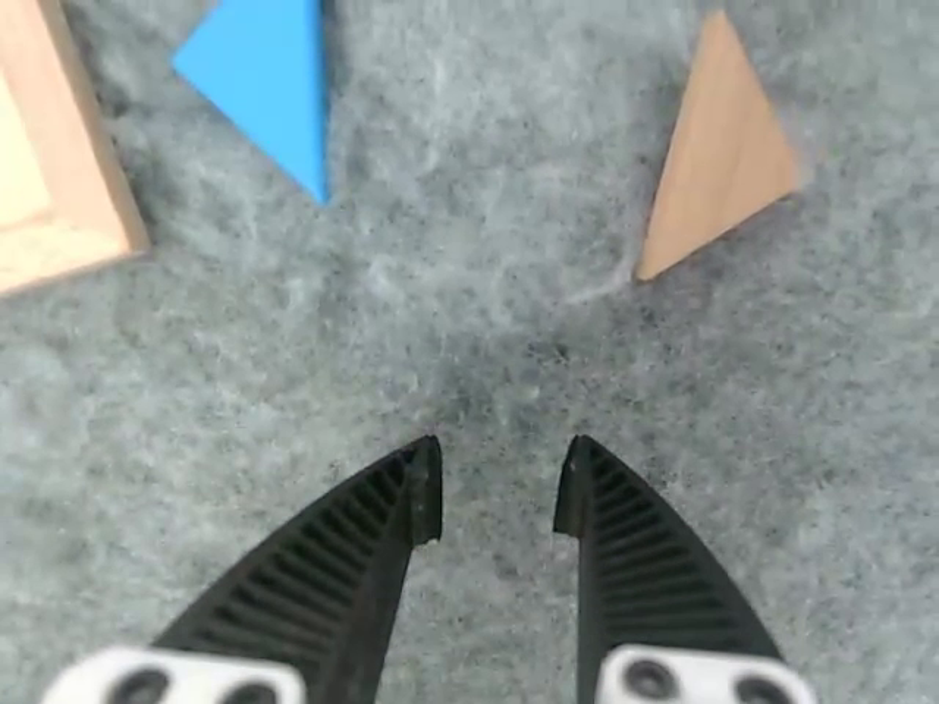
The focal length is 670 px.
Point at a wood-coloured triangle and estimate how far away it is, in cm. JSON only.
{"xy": [718, 147], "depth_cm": 12.1}
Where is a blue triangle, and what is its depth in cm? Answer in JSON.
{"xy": [272, 81], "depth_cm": 11.6}
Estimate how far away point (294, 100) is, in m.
0.12
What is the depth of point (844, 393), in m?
0.14
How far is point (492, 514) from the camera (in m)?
0.14
